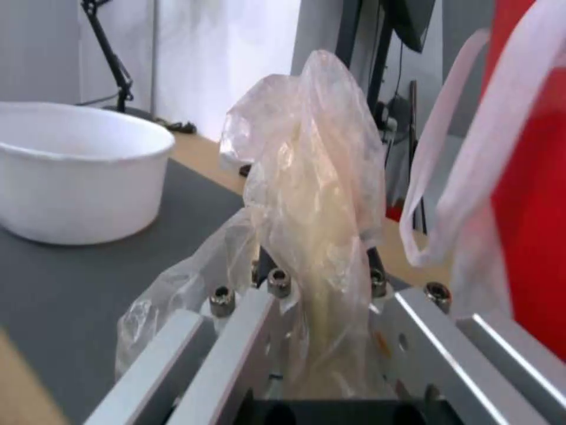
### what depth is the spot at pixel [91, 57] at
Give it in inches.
Approximately 42.8 inches.

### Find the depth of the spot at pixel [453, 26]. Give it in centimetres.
Approximately 155.7 centimetres.

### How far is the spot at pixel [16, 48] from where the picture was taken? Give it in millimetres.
Approximately 927 millimetres.

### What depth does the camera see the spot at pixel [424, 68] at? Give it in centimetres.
Approximately 259.3 centimetres.

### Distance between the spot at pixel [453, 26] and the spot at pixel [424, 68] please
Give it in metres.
Approximately 1.112 metres.

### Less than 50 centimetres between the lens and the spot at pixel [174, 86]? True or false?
False.

